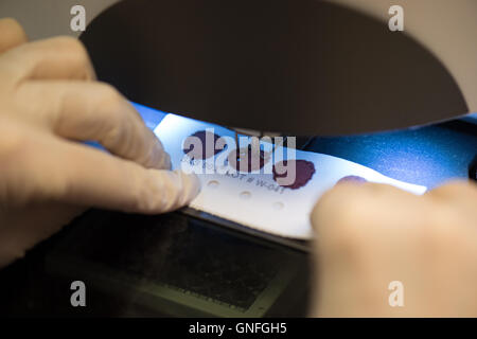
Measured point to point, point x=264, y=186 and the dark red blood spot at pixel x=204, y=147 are 24 millimetres apart.
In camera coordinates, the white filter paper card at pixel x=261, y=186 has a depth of 256 millimetres.
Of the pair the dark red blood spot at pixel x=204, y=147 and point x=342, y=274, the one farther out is the dark red blood spot at pixel x=204, y=147.
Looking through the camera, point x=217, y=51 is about 214 millimetres away.
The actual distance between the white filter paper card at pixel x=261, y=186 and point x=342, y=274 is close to 60 millimetres.
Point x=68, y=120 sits 222 millimetres from the camera.
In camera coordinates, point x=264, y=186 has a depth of 256 millimetres.
